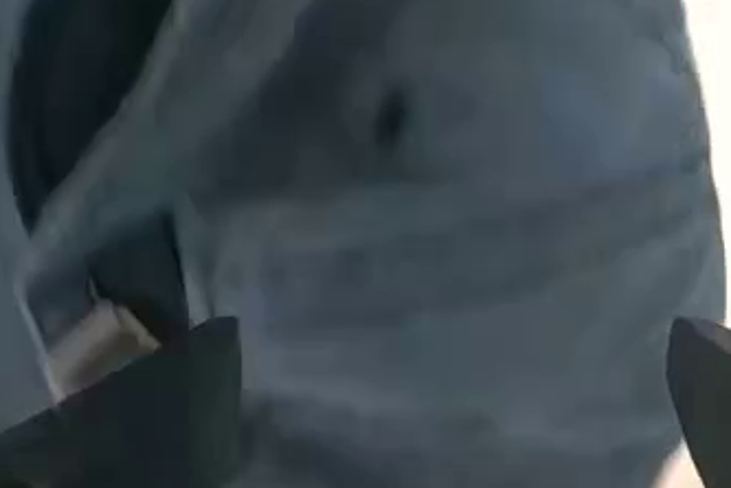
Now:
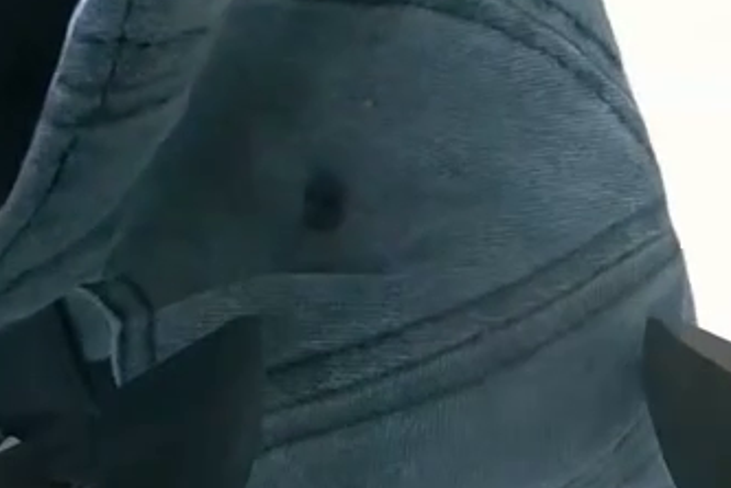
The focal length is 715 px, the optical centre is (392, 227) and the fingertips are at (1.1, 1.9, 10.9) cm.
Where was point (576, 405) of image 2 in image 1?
[596, 328]
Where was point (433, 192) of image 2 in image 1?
[490, 119]
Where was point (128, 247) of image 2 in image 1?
[229, 161]
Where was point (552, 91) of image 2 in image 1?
[613, 32]
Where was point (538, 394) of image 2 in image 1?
[559, 316]
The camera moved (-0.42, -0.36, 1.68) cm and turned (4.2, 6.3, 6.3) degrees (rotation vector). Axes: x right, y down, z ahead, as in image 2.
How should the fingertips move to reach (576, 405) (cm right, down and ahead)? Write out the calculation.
Same point in image 1: (596, 328)
Lens distortion: small
With the camera's turn undone = (596, 328) rotated by (-4.2, -6.3, -6.3) degrees = (528, 360)
Parallax in x = 528 - 576 = -48 px
Pixels from centre = 528 - 392 = 136 px
Depth = (focal length × move right - pixels from centre × move ahead) / parallax = (715 × (-0.42) - 136 × 1.68) / (-48) = (-300.3 - 228.48) / (-48) = -528.78 / (-48) = 11.0 cm
Right of the camera = (x - centre x) × depth / focal length = (576 - 392) × 11.0 / 715 = 2.8 cm
Down from the camera = (y - centre y) × depth / focal length = (405 - 227) × 11.0 / 715 = 2.7 cm
From the fingertips = (right, down, depth) - fingertips = (2.8, 2.7, 11.0) - (1.1, 1.9, 10.9) = (1.7, 0.8, 0.1) cm
Between the fingers? yes
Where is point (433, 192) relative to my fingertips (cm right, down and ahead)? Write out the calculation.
Same point in image 1: (490, 119)
Lens distortion: small
With the camera's turn undone = (490, 119) rotated by (-4.2, -6.3, -6.3) degrees = (401, 167)
Parallax in x = 401 - 433 = -32 px
Pixels from centre = 401 - 392 = 9 px
Depth = (focal length × move right - pixels from centre × move ahead) / parallax = (715 × (-0.42) - 9 × 1.68) / (-32) = (-300.3 - 15.12) / (-32) = -315.42 / (-32) = 9.9 cm
Right of the camera = (x - centre x) × depth / focal length = (433 - 392) × 9.9 / 715 = 0.6 cm
Down from the camera = (y - centre y) × depth / focal length = (192 - 227) × 9.9 / 715 = -0.5 cm
From the fingertips = (right, down, depth) - fingertips = (0.6, -0.5, 9.9) - (1.1, 1.9, 10.9) = (-0.5, -2.4, -1.0) cm
Between the fingers? no
